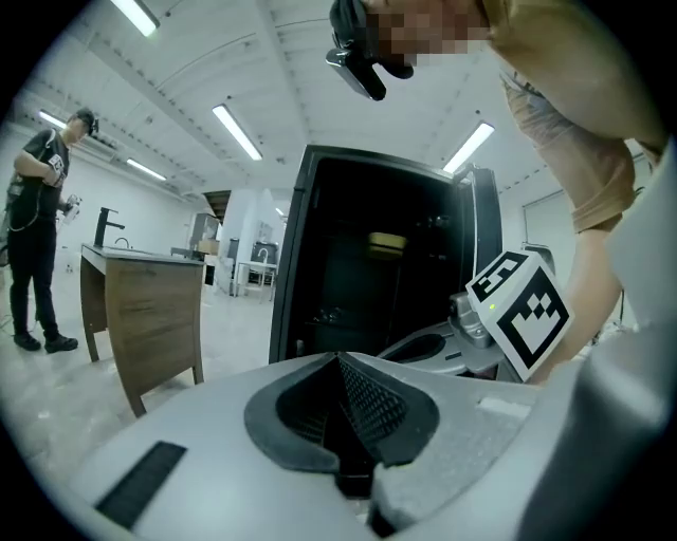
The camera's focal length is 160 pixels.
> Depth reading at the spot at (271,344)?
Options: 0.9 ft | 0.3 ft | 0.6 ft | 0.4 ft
0.9 ft
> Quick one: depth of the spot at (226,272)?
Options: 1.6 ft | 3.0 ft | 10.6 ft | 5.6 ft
10.6 ft
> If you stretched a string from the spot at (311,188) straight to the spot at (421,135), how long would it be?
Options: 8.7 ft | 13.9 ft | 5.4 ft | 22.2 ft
8.7 ft
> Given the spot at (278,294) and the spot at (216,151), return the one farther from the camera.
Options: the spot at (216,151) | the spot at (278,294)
the spot at (216,151)
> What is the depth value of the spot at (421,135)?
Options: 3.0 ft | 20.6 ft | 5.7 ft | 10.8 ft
5.7 ft
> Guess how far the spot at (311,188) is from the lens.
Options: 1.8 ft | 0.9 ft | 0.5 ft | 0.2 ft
0.9 ft
